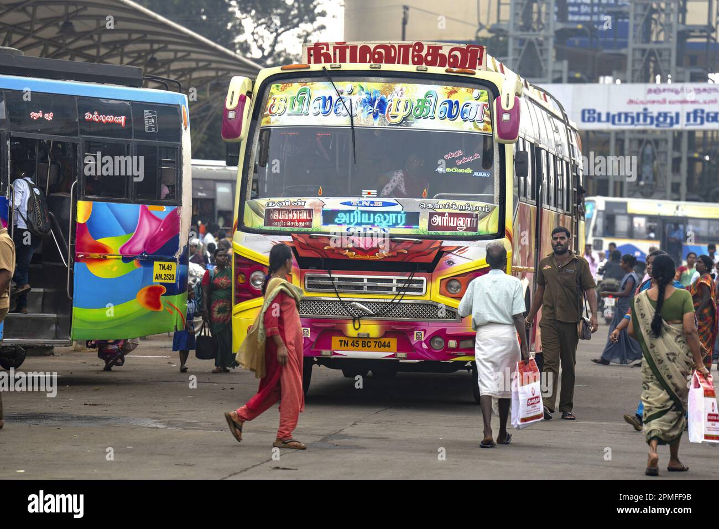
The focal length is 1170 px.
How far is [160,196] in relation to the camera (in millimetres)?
14445

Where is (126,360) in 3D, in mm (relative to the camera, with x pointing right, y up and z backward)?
(-3531, -1457, -17766)

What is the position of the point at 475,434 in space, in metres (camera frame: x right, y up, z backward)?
(1.03, -1.50, -10.38)

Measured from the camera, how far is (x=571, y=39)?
67625mm

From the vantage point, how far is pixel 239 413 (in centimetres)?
902

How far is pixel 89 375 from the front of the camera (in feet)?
49.9

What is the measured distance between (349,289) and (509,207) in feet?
5.93

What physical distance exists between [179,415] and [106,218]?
3571mm

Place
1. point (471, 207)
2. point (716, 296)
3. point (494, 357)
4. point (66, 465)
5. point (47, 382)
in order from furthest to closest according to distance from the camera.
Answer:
point (716, 296) > point (47, 382) > point (471, 207) > point (494, 357) > point (66, 465)

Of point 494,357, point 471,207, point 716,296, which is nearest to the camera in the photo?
point 494,357

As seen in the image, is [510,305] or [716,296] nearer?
[510,305]

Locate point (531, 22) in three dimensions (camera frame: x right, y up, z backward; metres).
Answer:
(7.17, 10.05, -48.72)

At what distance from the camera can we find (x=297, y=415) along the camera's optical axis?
9.11 m

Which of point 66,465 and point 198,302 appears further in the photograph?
point 198,302

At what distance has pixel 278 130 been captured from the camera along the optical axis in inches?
475

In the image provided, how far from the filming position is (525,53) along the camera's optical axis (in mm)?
49281

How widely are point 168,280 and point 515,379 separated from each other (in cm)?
608

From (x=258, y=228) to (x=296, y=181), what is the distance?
2.05 ft

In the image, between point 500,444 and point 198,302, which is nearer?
point 500,444

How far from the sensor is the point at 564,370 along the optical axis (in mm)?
11852

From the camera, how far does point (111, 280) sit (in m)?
13.9

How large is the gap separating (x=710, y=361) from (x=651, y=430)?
457 cm

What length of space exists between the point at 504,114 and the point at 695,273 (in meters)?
17.0
